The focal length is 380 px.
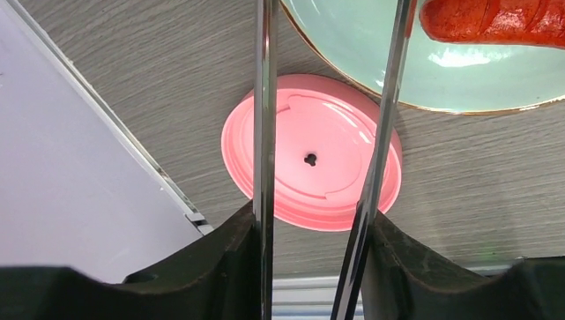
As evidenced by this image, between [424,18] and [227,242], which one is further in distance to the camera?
[424,18]

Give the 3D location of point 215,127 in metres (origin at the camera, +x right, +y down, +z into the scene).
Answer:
(-0.048, -0.024, 0.286)

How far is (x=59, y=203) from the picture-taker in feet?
1.166

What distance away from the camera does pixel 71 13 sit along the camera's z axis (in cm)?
26.2

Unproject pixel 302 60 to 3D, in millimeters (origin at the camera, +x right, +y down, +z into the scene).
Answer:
(13, -59, 227)

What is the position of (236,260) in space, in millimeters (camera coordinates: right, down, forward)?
(-10, 23, 89)

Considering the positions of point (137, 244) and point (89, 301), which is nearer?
point (89, 301)

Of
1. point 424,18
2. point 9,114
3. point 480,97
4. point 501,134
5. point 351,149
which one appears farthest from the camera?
point 9,114

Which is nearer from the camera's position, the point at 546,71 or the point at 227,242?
the point at 227,242

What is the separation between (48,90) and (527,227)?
1.353 ft

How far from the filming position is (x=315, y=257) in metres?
0.354

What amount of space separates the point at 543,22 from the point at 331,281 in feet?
0.960

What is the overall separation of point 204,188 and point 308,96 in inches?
5.86

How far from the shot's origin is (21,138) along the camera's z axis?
340 millimetres

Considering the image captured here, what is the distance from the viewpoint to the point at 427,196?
26.1cm

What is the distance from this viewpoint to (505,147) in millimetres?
217

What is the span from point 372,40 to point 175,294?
0.169 metres

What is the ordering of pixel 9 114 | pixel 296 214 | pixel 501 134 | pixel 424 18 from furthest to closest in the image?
pixel 9 114 → pixel 296 214 → pixel 501 134 → pixel 424 18

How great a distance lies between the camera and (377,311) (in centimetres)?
8.6

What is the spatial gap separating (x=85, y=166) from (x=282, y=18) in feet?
0.860

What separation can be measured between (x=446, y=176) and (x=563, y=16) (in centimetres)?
12.9

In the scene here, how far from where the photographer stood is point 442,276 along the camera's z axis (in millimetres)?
69

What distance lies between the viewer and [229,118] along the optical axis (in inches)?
9.80
